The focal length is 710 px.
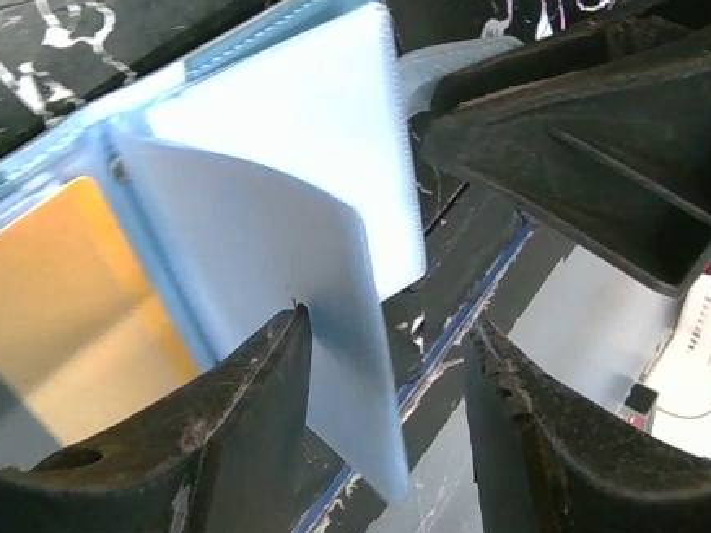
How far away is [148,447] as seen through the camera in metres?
0.078

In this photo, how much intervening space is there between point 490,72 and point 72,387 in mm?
142

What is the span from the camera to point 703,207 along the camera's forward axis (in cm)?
17.1

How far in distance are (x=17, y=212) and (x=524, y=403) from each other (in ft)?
0.325

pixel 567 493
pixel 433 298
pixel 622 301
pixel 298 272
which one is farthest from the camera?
pixel 622 301

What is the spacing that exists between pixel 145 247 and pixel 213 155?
0.034m

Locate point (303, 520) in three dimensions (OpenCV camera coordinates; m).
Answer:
(-0.020, 0.100, 0.283)

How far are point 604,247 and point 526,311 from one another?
0.680 ft

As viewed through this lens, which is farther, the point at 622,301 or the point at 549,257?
the point at 622,301

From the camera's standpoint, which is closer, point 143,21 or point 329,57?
point 143,21

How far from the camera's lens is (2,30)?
0.125 m

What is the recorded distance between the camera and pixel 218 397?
0.096 m

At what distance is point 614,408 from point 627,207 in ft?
1.917

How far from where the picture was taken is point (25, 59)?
130 mm

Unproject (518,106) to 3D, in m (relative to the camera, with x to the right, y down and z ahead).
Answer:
(0.041, -0.041, 0.175)

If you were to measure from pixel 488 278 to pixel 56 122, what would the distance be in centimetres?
23.0

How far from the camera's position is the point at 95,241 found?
5.82 inches

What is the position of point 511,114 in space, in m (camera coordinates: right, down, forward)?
(0.040, -0.039, 0.178)

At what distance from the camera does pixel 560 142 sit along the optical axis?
0.178 m

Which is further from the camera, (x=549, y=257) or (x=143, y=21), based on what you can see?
(x=549, y=257)

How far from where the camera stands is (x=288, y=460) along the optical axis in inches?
4.88

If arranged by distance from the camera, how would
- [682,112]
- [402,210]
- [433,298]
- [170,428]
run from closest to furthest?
[170,428]
[682,112]
[402,210]
[433,298]

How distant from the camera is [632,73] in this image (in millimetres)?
162
